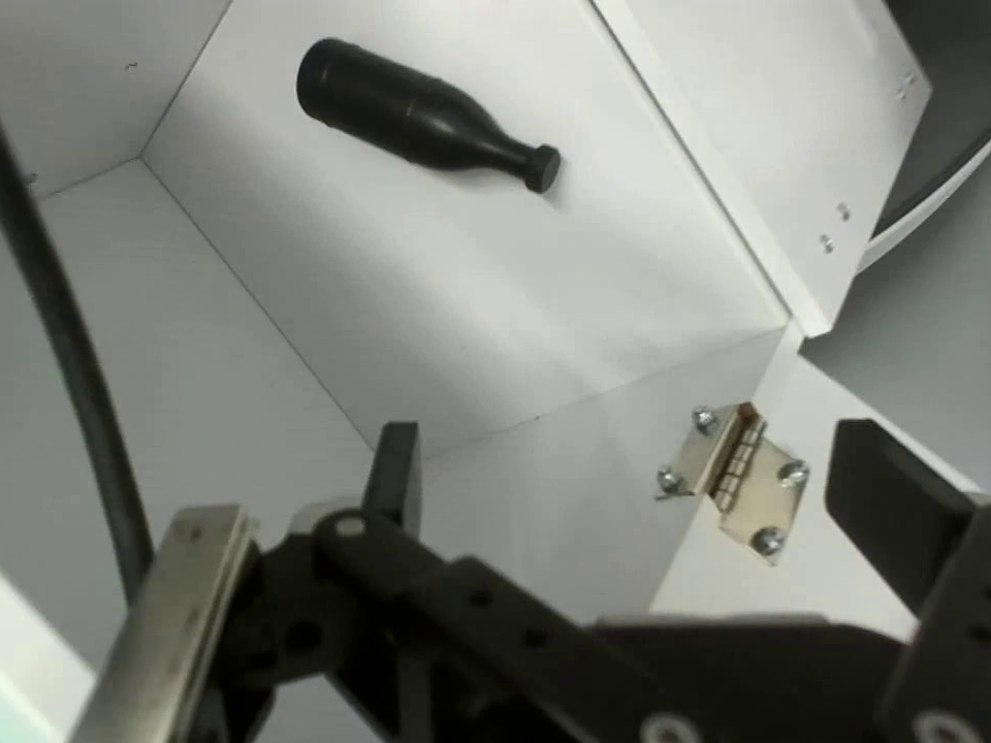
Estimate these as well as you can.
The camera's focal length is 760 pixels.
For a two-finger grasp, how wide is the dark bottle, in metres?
roughly 0.035m
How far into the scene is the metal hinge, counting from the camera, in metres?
roughly 0.232m
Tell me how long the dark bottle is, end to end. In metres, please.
roughly 0.113m
